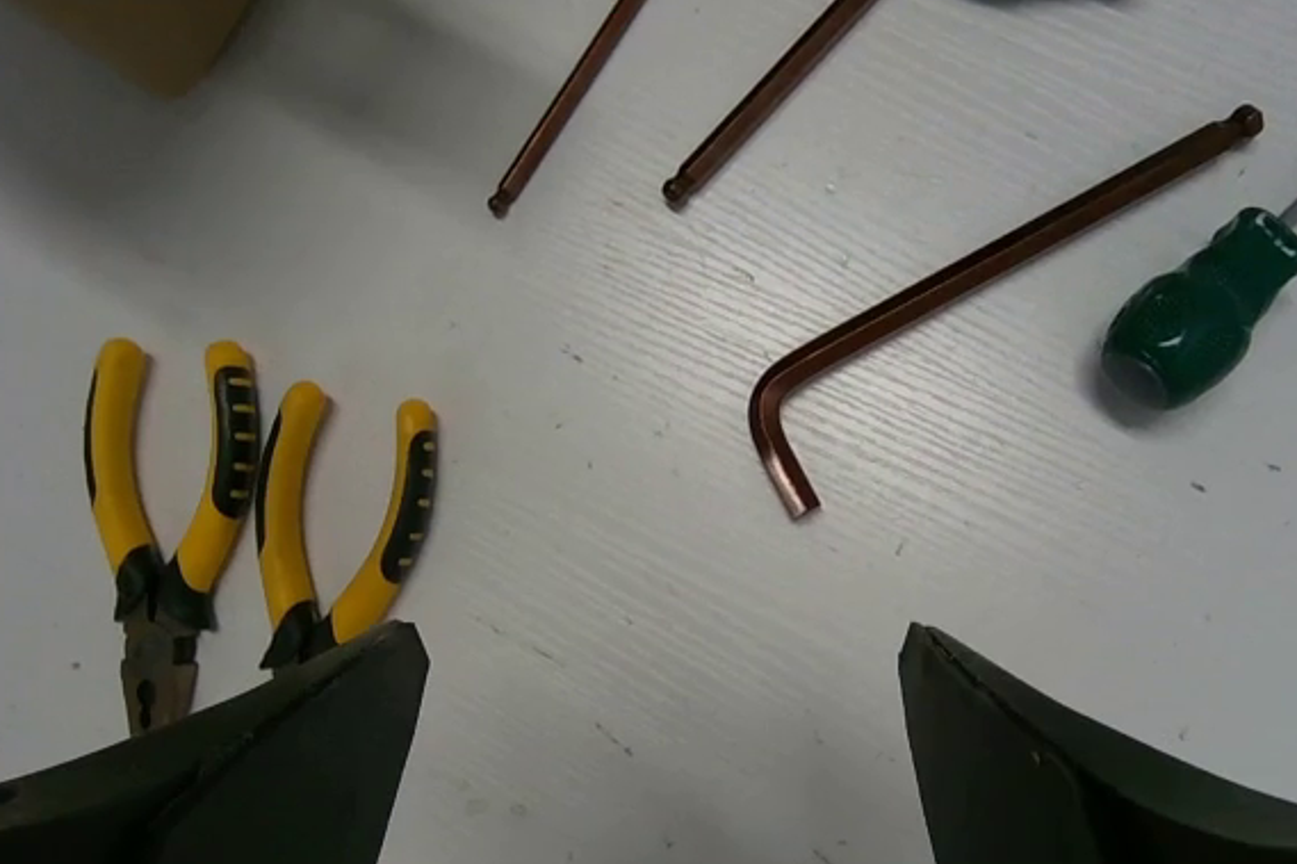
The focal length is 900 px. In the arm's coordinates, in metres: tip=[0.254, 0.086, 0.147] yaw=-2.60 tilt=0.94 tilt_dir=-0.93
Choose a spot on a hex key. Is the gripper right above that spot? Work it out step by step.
Hex key: at (972, 270)
Spot straight below the gripper: (736, 621)
Error right in the picture ≈ 0.072 m
Error up in the picture ≈ 0.108 m
Picture right, in the arm's axes = (cos(yaw), sin(yaw)) = (cos(-2.60), sin(-2.60)) = (-0.857, -0.516)
Picture up, in the arm's axes = (-sin(yaw), cos(yaw)) = (0.516, -0.857)
Move = error right * picture right + error up * picture up = 0.072 * (-0.857, -0.516) + 0.108 * (0.516, -0.857) = (-0.006, -0.130) m
New position = tip + move = (0.254, 0.086) + (-0.006, -0.130) = (0.248, -0.044) m
Length of the move = sqrt((-0.006)^2 + (-0.130)^2) = 0.130 m
Lined up (within 0.02 m)? 0.130 >= 0.02, so no
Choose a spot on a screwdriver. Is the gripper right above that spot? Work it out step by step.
Screwdriver: at (1211, 329)
Spot straight below the gripper: (736, 621)
Error right in the picture ≈ 0.131 m
Error up in the picture ≈ 0.081 m
Picture right, in the arm's axes = (cos(yaw), sin(yaw)) = (cos(-2.60), sin(-2.60)) = (-0.857, -0.516)
Picture up, in the arm's axes = (-sin(yaw), cos(yaw)) = (0.516, -0.857)
Move = error right * picture right + error up * picture up = 0.131 * (-0.857, -0.516) + 0.081 * (0.516, -0.857) = (-0.070, -0.137) m
New position = tip + move = (0.254, 0.086) + (-0.070, -0.137) = (0.184, -0.051) m
Length of the move = sqrt((-0.070)^2 + (-0.137)^2) = 0.154 m
Lined up (within 0.02 m)? 0.154 >= 0.02, so no
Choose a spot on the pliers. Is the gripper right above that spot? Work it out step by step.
Pliers: at (222, 493)
Spot straight below the gripper: (736, 621)
Error right in the picture ≈ -0.170 m
Error up in the picture ≈ 0.041 m
Picture right, in the arm's axes = (cos(yaw), sin(yaw)) = (cos(-2.60), sin(-2.60)) = (-0.857, -0.516)
Picture up, in the arm's axes = (-sin(yaw), cos(yaw)) = (0.516, -0.857)
Move = error right * picture right + error up * picture up = -0.170 * (-0.857, -0.516) + 0.041 * (0.516, -0.857) = (0.167, 0.053) m
New position = tip + move = (0.254, 0.086) + (0.167, 0.053) = (0.421, 0.139) m
Length of the move = sqrt(0.167^2 + 0.053^2) = 0.175 m
Lined up (within 0.02 m)? 0.175 >= 0.02, so no
